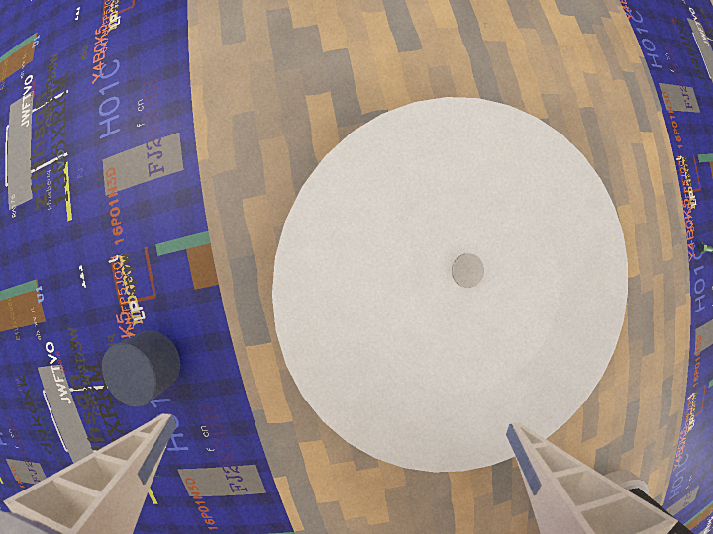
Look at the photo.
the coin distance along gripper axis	10.6 centimetres
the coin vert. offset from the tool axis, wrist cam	1.1 centimetres up
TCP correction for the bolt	28.1 centimetres to the right; 2.3 centimetres up
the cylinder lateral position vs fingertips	10.4 centimetres to the left
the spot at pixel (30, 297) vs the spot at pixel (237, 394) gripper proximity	the spot at pixel (237, 394)
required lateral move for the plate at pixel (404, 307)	right
